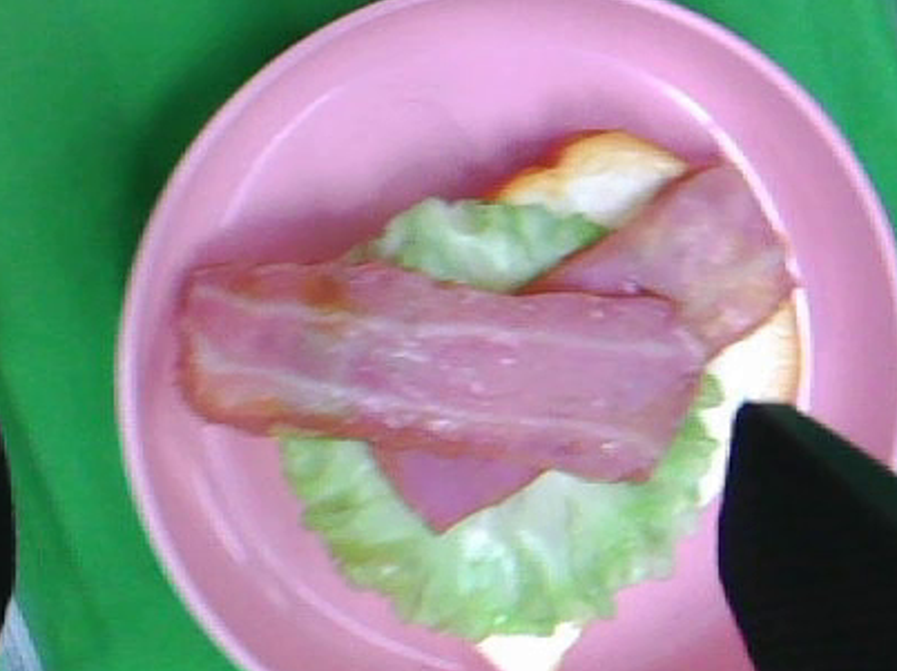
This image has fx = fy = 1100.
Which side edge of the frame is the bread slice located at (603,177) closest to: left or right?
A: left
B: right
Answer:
B
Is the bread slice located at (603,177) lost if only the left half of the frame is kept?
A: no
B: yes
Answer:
B
